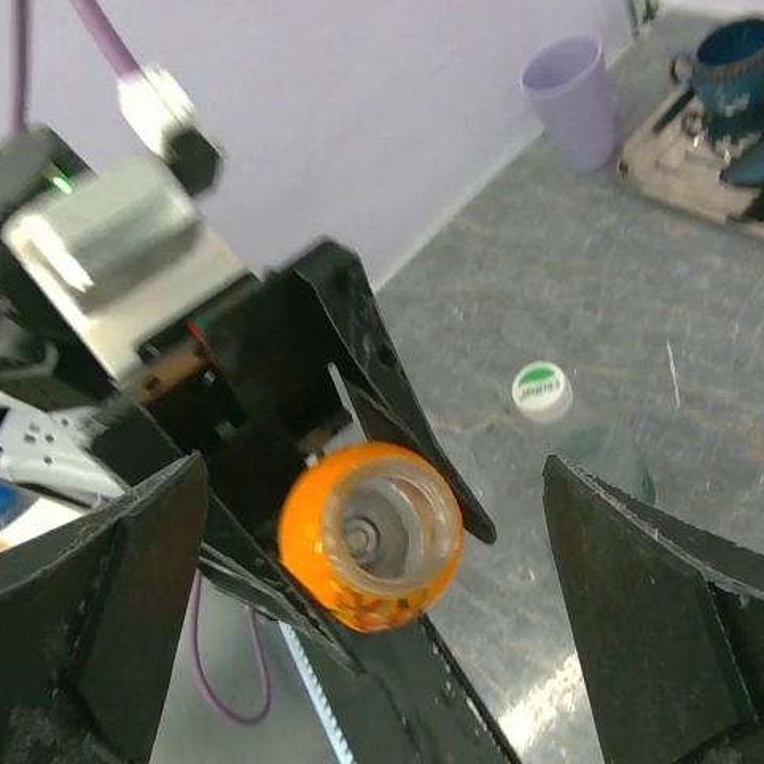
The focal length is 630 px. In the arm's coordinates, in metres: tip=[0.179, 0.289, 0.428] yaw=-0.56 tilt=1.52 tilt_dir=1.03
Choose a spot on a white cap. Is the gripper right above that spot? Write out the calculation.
White cap: pixel (540, 390)
Where the gripper would land: (676, 717)
Offset right in the image ~ 0.003 m
Offset up in the image ~ 0.134 m
Image right, in the arm's axes = (cos(yaw), sin(yaw)) = (cos(-0.56), sin(-0.56)) = (0.847, -0.531)
Image up, in the arm's axes = (-sin(yaw), cos(yaw)) = (0.531, 0.847)
Move = offset right * image right + offset up * image up = 0.003 * (0.847, -0.531) + 0.134 * (0.531, 0.847) = (0.074, 0.112) m
Target = tip + move = (0.179, 0.289) + (0.074, 0.112) = (0.253, 0.401) m
Distance to move = sqrt(0.074**2 + 0.112**2) = 0.134 m
Lined up (within 0.02 m)? 0.134 >= 0.02, so no
